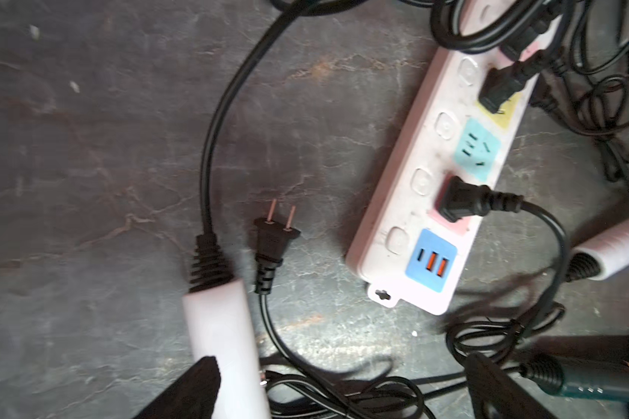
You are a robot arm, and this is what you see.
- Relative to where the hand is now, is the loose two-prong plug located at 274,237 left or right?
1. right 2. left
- 2
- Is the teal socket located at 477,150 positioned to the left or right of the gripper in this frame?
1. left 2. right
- 2
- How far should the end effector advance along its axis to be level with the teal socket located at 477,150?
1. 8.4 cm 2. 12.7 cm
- 2
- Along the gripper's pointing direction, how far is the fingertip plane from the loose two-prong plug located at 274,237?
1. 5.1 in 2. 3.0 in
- 2
